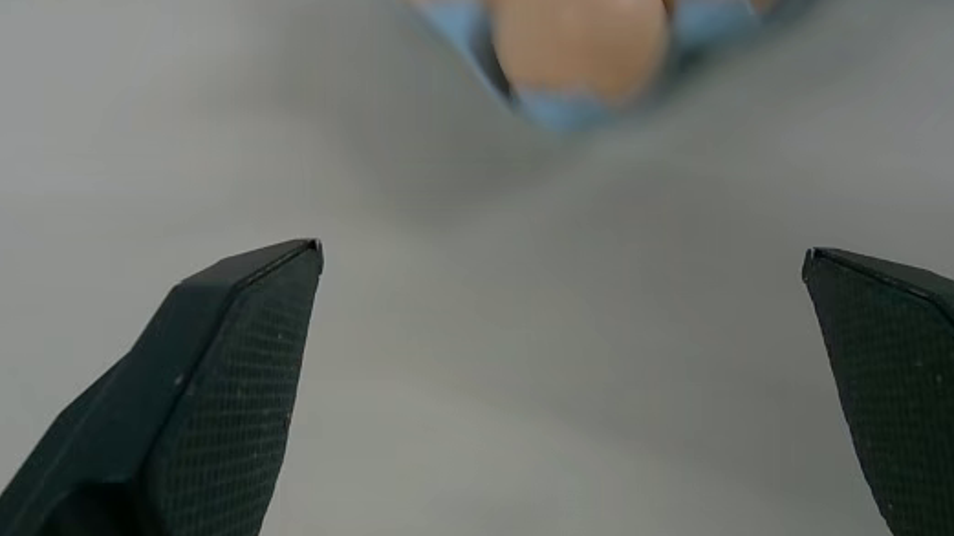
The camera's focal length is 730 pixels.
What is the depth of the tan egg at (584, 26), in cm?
19.3
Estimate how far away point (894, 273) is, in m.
0.085
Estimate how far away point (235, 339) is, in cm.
7.1
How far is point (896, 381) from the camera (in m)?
0.080
